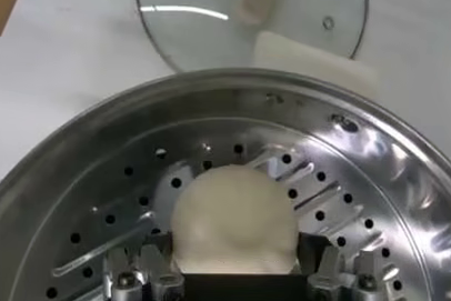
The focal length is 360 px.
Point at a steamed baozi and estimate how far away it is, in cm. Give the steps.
Location: (230, 220)
Edge pixels: (171, 219), (297, 219)
Span in pixels = 297 − 171 = 126 px
Actual span ≈ 8.0 cm
Distance = focal length × actual span / span in pixels = 360 × 8.0 / 126 = 22.9 cm
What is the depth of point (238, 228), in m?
0.225
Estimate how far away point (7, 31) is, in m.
0.407
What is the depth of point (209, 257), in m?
0.221
